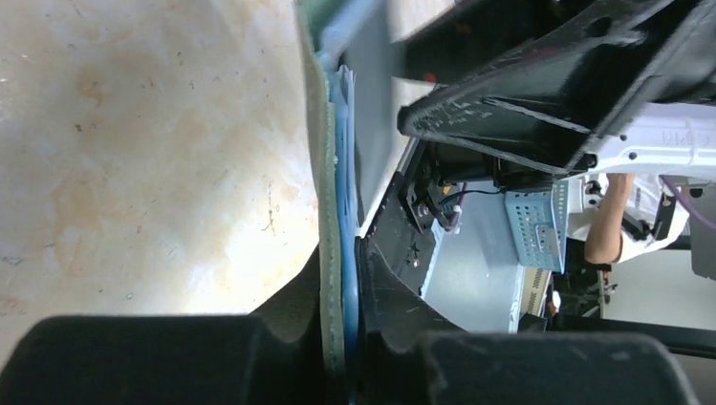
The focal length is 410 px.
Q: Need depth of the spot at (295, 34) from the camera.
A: 27.6 centimeters
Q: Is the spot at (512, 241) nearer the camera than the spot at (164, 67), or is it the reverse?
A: The spot at (164, 67)
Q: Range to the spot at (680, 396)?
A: 3.2 centimeters
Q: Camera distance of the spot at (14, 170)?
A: 14.0 centimeters
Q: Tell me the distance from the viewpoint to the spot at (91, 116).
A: 16.3 centimeters
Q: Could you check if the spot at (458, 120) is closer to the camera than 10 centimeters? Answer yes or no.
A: No
